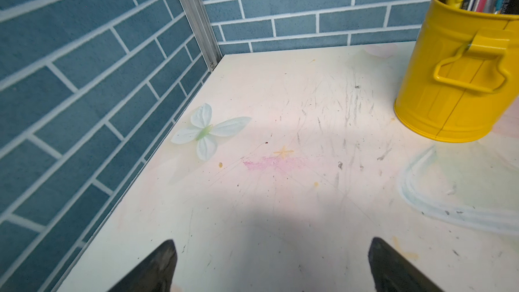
Relative to the end effector, the yellow pen cup at pixel (482, 65) falls on the right.
The forward offset of the yellow pen cup at pixel (482, 65) from the gripper's fingertips along the approach axis is 87 mm.
Viewed through the wrist-mounted camera, the yellow pen cup at pixel (482, 65) is displaced vertically from the gripper's boresight by 63 mm up.
